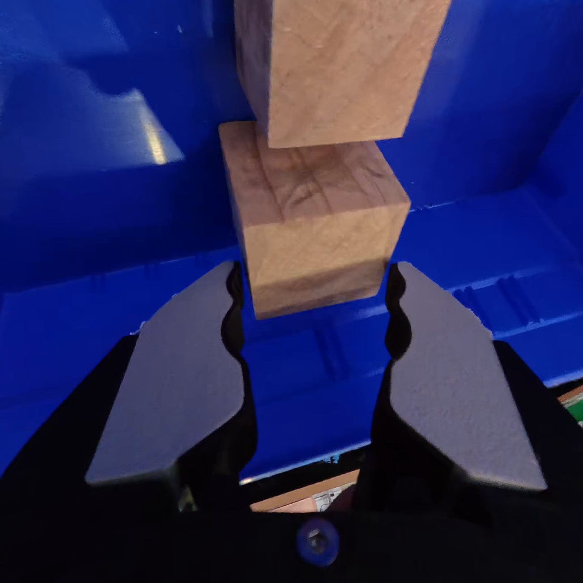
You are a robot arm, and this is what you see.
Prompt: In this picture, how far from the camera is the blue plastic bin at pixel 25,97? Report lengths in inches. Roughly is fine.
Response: 4 in.

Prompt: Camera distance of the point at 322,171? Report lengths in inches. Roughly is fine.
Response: Around 4 in.

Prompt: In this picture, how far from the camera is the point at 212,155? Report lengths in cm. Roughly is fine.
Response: It's 14 cm away.

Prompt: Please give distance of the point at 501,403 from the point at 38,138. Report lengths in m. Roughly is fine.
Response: It comes to 0.15 m.

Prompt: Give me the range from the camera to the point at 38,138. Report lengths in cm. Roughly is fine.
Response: Depth: 12 cm.

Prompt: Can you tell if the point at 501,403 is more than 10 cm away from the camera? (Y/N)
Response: N

